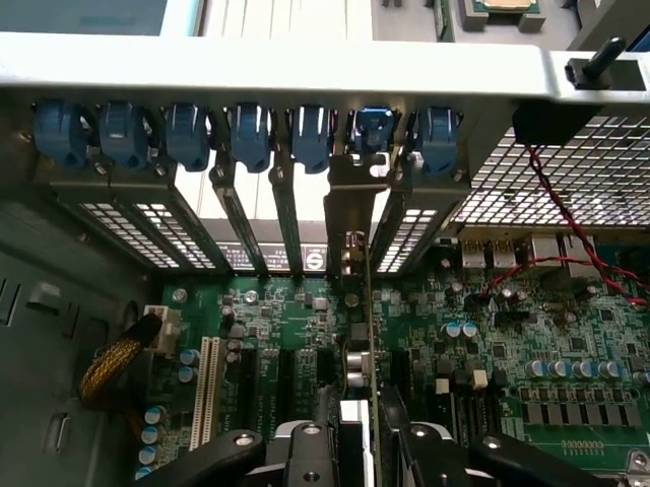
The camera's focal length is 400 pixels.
> The spot at pixel column 209, row 298 to the spot at pixel column 592, row 24, how far in centimeters?
It's about 28.0 centimetres.
> Work out how far the spot at pixel column 592, row 24 is from the camera's viewpoint. Use centimeters.
I'd say 23.7 centimetres.
> From this vantage point, how far off is the spot at pixel column 429, row 334 in centimeters?
About 22.7 centimetres.
> How much further away from here is the spot at pixel column 266, row 352 than the spot at pixel column 270, row 45 in centimeters?
The gap is 12.0 centimetres.
